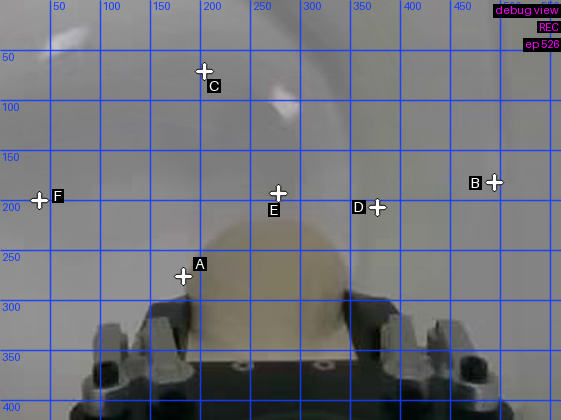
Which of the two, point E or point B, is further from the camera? point B
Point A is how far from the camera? 40.1 centimetres
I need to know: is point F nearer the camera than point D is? yes
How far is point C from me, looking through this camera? 39.3 centimetres
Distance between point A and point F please 11.2 centimetres
